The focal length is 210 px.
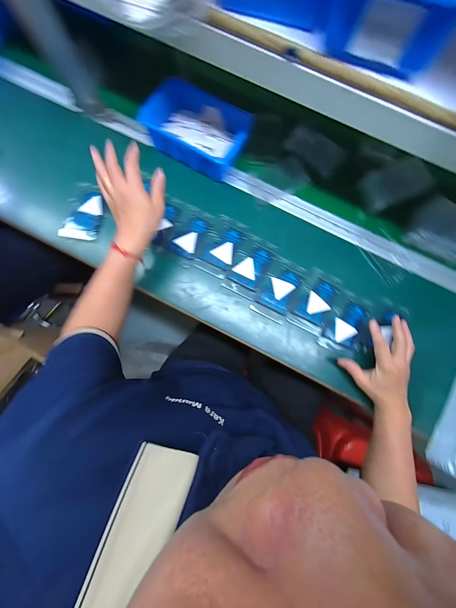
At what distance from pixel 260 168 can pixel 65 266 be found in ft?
2.46

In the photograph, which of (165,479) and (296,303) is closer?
(165,479)

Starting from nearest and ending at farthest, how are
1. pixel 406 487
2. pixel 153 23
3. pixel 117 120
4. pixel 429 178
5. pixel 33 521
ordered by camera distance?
pixel 33 521
pixel 153 23
pixel 406 487
pixel 429 178
pixel 117 120

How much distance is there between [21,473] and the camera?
0.14 metres

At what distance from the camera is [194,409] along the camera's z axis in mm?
237

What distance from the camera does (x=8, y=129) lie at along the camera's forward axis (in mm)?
524

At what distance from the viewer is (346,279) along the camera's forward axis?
0.49 meters

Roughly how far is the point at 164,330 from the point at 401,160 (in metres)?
0.97

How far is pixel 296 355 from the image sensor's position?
1.439 feet

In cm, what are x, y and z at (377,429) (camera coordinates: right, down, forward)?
(26.6, 22.3, 38.1)

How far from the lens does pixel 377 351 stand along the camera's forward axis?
0.39 metres

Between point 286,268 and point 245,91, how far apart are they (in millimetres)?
429

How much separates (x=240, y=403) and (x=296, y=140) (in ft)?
1.85

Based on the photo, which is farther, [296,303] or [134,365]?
[134,365]

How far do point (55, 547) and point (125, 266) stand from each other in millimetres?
314

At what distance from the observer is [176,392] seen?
25.7 cm

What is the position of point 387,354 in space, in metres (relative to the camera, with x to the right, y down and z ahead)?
(0.278, 0.088, 0.375)

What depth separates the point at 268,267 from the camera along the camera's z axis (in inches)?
17.61

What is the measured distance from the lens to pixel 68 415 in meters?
0.17

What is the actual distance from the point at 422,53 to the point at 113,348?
0.50 m

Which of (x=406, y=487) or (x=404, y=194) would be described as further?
(x=404, y=194)

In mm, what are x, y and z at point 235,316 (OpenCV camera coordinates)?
(15, 26, 447)

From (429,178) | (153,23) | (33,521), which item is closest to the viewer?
(33,521)
